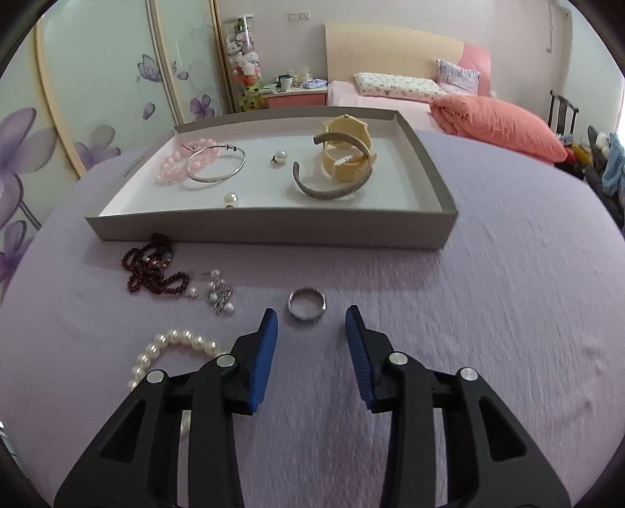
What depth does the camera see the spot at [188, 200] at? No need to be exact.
I'd say 21 centimeters.
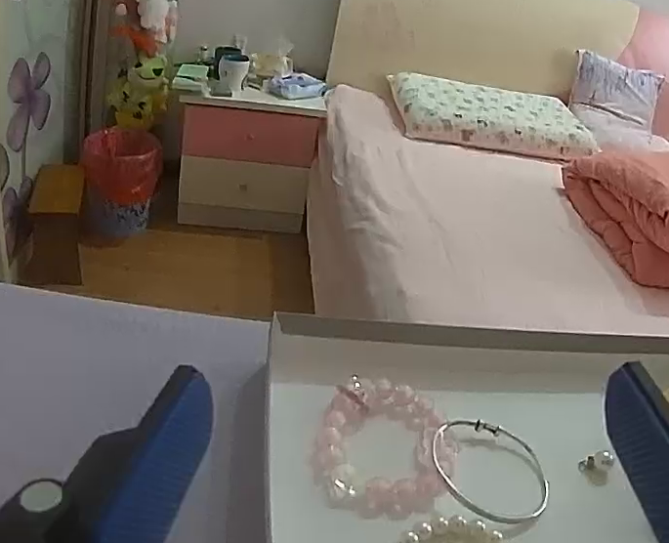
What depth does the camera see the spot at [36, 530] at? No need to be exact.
I'd say 7 centimeters.
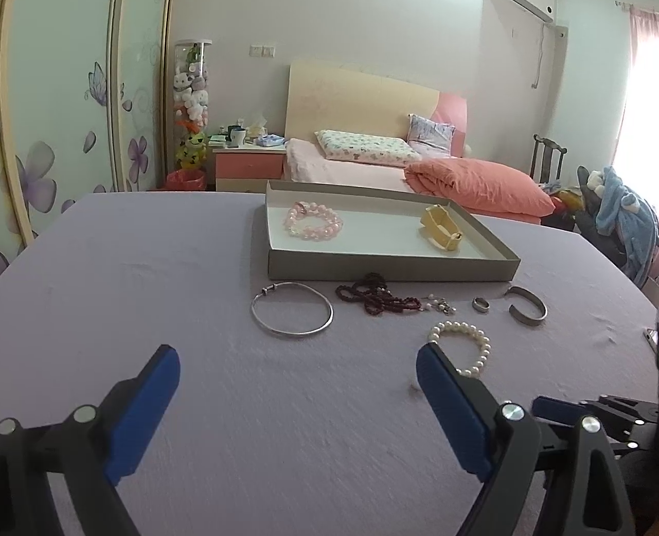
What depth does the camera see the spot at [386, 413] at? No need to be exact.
I'd say 21 centimeters.
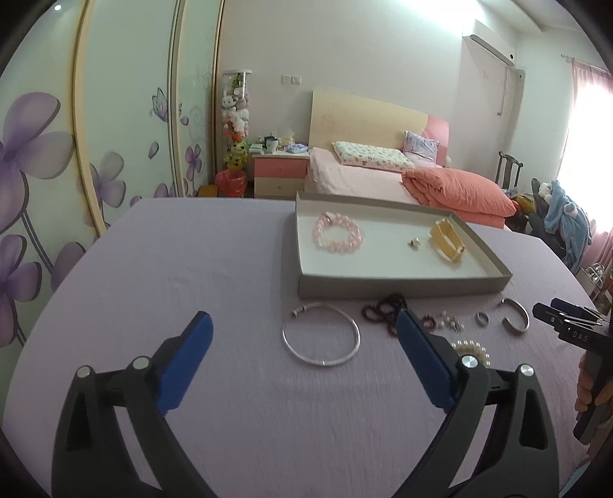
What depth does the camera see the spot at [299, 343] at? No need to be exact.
I'd say 20 centimeters.
